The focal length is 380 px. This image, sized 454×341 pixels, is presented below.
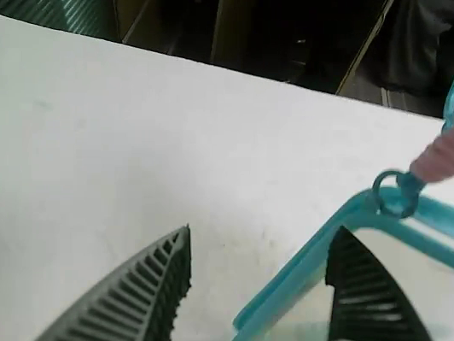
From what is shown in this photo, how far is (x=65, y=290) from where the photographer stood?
34.9cm

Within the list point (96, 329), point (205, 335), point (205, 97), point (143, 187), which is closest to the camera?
point (96, 329)

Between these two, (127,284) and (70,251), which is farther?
(70,251)

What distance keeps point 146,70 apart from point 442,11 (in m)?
1.262

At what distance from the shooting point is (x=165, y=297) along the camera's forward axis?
0.350 ft

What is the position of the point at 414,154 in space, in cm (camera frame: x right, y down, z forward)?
(23.1, -2.0, 49.0)

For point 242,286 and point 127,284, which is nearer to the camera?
point 127,284

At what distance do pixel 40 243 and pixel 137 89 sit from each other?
0.228 meters

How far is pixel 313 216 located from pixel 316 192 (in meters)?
0.032

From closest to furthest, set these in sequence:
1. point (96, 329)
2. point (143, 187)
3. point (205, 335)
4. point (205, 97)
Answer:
point (96, 329) < point (205, 335) < point (143, 187) < point (205, 97)

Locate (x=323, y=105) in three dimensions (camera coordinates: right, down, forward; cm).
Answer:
(12.9, -8.7, 52.2)

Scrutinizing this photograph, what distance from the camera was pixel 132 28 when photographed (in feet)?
4.613

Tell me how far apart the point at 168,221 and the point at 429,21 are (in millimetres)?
1385

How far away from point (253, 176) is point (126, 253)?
0.163 metres

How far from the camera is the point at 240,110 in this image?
1.639 feet

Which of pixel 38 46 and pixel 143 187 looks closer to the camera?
pixel 143 187

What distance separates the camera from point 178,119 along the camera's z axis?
478mm

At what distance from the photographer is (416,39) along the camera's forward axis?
1.456m

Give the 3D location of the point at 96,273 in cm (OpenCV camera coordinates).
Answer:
(-12.2, 9.7, 36.0)

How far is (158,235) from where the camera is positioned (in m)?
0.389

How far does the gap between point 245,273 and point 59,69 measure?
35.7 centimetres

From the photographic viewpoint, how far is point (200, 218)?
40.5 centimetres

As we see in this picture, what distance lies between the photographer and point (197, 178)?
1.420ft
